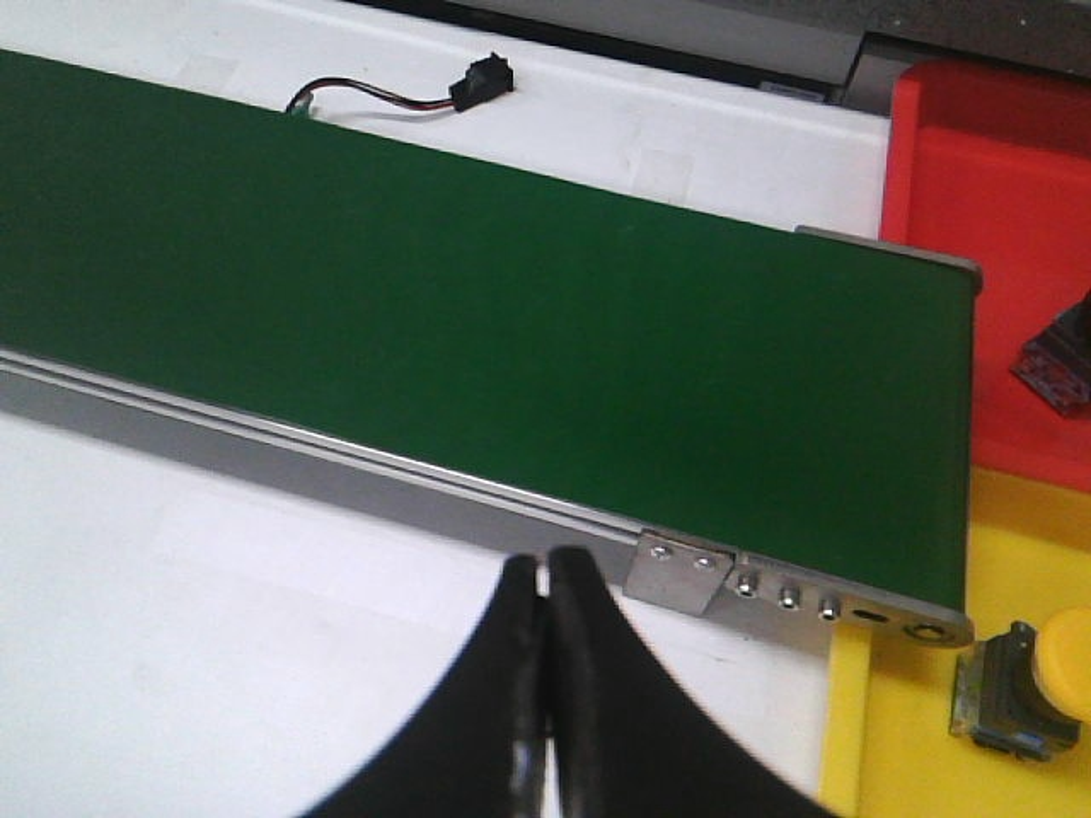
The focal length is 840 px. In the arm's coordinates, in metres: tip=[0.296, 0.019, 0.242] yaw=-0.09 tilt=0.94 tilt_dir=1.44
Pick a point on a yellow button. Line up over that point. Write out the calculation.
Yellow button: pixel (1062, 651)
Spot straight below the gripper: below the picture
Error right in the picture ≈ 0.164 m
Error up in the picture ≈ 0.038 m
Picture right, in the arm's axes = (cos(yaw), sin(yaw)) = (cos(-0.09), sin(-0.09)) = (0.996, -0.090)
Picture up, in the arm's axes = (-sin(yaw), cos(yaw)) = (0.090, 0.996)
Move = error right * picture right + error up * picture up = 0.164 * (0.996, -0.090) + 0.038 * (0.090, 0.996) = (0.167, 0.023) m
Target = tip + move = (0.296, 0.019) + (0.167, 0.023) = (0.463, 0.042) m
Length of the move = sqrt(0.167^2 + 0.023^2) = 0.169 m
Already lined up (within 0.02 m)? 0.169 >= 0.02, so no
